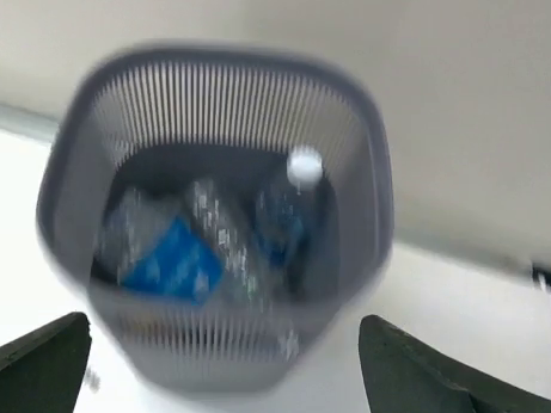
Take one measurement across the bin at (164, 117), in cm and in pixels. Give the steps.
Physical size ~ 23.8 cm
Edge pixels: (37, 209), (392, 230)
Size in pixels = sqrt((392 - 37)**2 + (230 - 209)**2) = 356 px
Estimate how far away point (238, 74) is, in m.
0.397
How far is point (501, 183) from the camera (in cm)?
59.2
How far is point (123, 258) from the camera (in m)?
0.416
